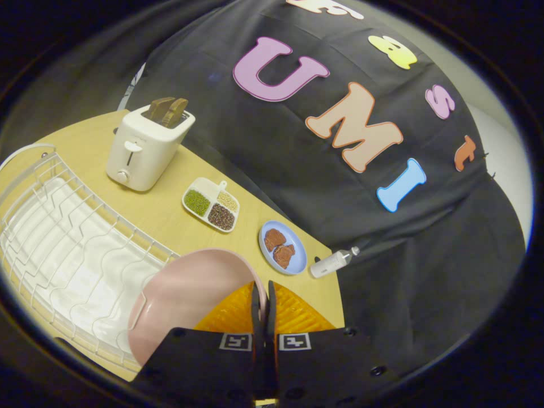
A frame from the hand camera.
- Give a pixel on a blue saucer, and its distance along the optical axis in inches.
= <296, 263>, 22.9 in
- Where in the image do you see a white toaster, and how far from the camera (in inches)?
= <146, 148>, 11.4 in
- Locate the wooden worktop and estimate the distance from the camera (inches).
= <165, 209>, 15.9 in
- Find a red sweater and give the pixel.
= Not in frame.
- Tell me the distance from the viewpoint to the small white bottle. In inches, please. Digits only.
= 22.3
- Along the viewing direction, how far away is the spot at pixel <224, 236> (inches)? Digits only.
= 18.9
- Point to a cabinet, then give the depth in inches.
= No cabinet in this image.
